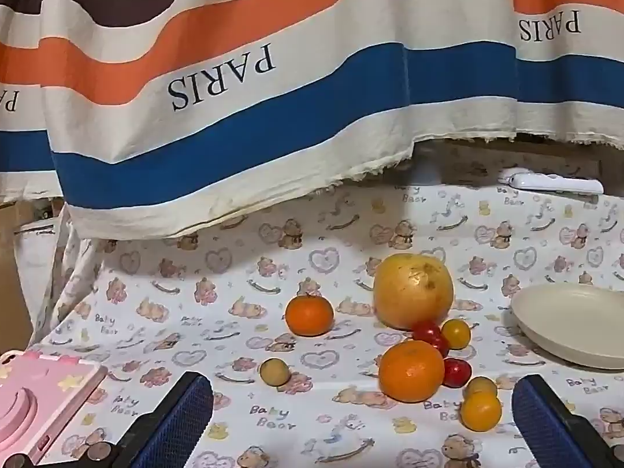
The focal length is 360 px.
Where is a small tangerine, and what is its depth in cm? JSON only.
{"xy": [308, 315], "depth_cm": 35.5}
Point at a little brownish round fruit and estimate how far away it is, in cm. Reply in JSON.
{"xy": [275, 371], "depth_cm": 27.6}
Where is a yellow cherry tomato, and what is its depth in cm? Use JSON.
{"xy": [456, 333], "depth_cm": 32.7}
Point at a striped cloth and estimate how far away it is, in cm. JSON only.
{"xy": [304, 60], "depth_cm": 31.3}
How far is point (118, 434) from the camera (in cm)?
20.2
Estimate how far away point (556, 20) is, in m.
0.336
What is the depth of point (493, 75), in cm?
32.1
